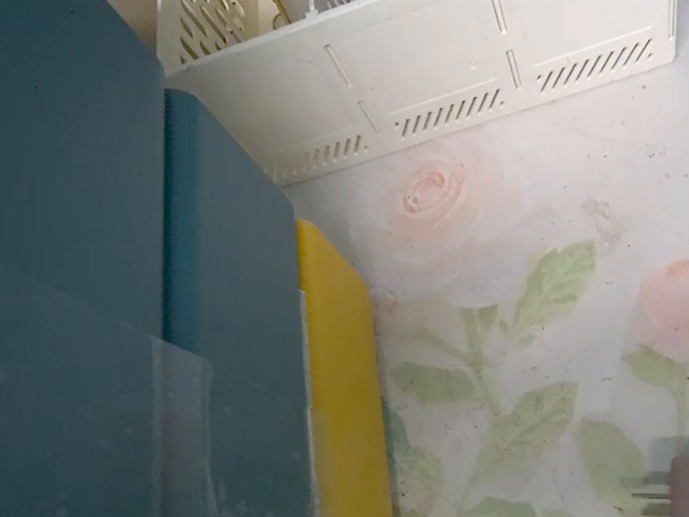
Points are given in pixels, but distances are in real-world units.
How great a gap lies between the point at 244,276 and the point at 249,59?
139 millimetres

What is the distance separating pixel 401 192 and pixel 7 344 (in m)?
0.26

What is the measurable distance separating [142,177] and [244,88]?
0.16 metres

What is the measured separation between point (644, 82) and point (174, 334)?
0.28 meters

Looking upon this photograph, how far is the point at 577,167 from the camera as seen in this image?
1.080 feet

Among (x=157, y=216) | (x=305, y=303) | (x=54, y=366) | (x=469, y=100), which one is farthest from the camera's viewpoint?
(x=469, y=100)

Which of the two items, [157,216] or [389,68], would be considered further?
[389,68]

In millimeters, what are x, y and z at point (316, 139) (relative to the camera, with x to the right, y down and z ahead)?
(-11, -58, 374)

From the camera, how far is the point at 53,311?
5.90 inches

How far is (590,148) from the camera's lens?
0.33 metres

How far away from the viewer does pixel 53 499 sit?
13.4cm

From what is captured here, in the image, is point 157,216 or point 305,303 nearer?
point 157,216

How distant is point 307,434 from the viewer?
0.765ft

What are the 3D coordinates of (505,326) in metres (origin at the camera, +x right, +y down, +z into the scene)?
(0.082, 0.032, 0.309)

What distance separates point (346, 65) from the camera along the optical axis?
0.34m

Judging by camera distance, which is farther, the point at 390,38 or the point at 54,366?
the point at 390,38

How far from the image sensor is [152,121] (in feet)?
0.67

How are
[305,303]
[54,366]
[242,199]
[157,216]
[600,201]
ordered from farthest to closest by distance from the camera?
1. [600,201]
2. [305,303]
3. [242,199]
4. [157,216]
5. [54,366]

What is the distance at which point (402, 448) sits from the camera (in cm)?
30.6

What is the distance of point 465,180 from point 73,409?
0.26 m

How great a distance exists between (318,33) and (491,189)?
11.1cm

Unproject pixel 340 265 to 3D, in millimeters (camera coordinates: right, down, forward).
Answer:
(1, 4, 306)

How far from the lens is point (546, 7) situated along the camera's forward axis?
0.31m
